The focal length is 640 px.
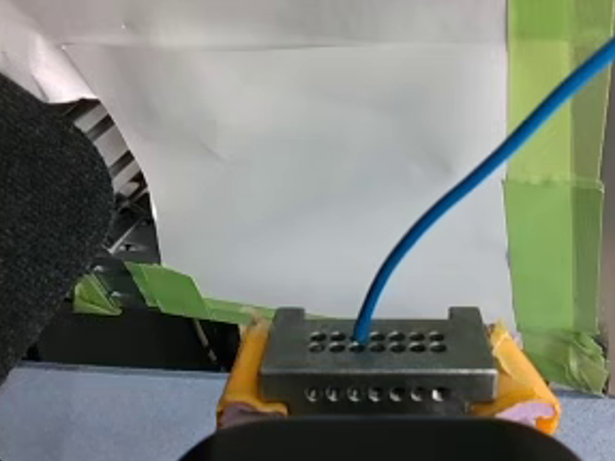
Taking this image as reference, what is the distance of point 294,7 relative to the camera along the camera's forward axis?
29.4 centimetres

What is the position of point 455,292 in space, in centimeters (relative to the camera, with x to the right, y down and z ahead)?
(8.4, 3.5, 36.2)

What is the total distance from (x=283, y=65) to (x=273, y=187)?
0.274 feet

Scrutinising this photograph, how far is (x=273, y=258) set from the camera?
423mm

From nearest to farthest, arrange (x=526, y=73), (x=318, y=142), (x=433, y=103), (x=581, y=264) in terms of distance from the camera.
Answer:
1. (x=526, y=73)
2. (x=433, y=103)
3. (x=581, y=264)
4. (x=318, y=142)

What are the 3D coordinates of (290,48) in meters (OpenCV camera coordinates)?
(-0.008, -0.086, 0.310)

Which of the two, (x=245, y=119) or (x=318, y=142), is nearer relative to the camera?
(x=318, y=142)

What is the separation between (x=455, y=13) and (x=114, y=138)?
29.1 centimetres

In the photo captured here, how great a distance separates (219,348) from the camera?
0.868m

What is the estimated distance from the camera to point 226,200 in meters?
0.415

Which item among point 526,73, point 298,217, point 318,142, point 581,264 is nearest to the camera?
point 526,73

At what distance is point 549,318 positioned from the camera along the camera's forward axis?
1.121 ft

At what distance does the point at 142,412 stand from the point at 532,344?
11.68 inches

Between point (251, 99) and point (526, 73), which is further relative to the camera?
point (251, 99)

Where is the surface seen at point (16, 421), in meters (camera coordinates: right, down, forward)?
(-0.240, 0.158, 0.553)

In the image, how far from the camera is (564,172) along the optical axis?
278 millimetres

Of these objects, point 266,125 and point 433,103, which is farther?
point 266,125

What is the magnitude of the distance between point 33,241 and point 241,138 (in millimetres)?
140

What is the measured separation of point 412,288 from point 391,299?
0.067 ft

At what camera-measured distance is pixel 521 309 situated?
0.347 metres

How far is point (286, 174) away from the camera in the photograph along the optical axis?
368mm

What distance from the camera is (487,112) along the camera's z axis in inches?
10.86

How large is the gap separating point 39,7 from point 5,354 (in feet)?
0.645
